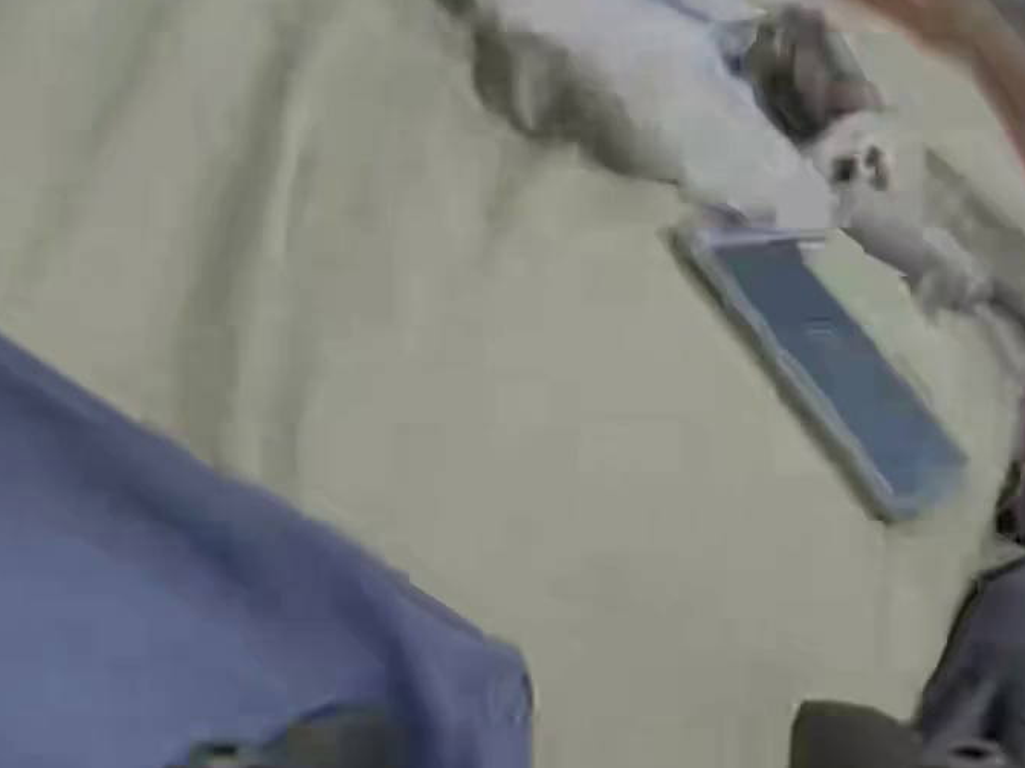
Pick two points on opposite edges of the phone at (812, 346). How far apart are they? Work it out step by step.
True size ~ 14.9 cm
Edge pixels: (719, 229), (935, 502)
Apparent size = sqrt((935 - 719)**2 + (502 - 229)**2) = 348 px
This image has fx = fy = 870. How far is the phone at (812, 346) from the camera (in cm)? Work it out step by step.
Distance = focal length * true size / apparent size = 870 * 14.9 / 348 = 37.2 cm
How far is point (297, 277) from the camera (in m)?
0.24
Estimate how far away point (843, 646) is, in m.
0.26
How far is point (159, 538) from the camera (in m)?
0.17
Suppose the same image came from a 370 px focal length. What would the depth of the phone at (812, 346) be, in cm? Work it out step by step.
Distance = focal length * true size / apparent size = 370 * 14.9 / 348 = 15.8 cm
